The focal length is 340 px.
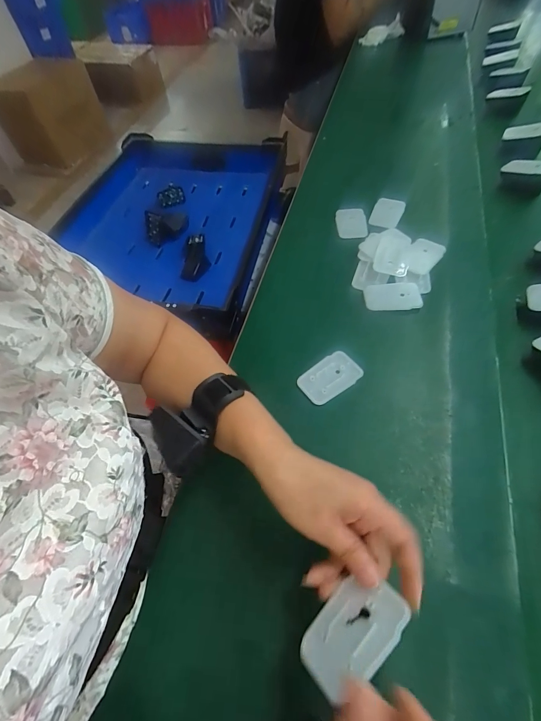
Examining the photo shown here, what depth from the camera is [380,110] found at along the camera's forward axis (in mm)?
999

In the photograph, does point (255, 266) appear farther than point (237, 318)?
Yes

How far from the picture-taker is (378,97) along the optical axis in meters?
0.971

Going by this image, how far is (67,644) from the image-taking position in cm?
16.4

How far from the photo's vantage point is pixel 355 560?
0.766 feet

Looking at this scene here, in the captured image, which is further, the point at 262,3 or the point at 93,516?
the point at 262,3

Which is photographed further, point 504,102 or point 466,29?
point 466,29

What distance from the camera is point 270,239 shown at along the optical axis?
88.1cm

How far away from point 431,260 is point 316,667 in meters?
0.436

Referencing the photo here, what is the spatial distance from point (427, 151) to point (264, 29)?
139.3 cm

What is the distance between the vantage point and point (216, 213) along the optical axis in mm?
868

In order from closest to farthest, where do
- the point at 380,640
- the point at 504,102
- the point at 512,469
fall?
the point at 380,640, the point at 512,469, the point at 504,102

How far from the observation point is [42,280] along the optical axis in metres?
0.199

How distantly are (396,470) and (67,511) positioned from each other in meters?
0.272

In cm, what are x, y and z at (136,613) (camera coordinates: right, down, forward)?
(-11.1, 21.0, 28.2)

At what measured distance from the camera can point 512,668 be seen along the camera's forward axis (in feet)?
0.776

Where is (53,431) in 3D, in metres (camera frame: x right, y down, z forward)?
(-0.118, 0.039, 0.185)

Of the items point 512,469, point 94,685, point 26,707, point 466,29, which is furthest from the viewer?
point 466,29

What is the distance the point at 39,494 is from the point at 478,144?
0.882 metres

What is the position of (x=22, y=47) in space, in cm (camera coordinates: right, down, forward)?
(-110.1, -138.5, 150.4)

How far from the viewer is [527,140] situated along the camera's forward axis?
54.5 centimetres

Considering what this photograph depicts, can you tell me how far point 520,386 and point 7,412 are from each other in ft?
1.462

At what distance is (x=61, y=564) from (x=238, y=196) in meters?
0.885
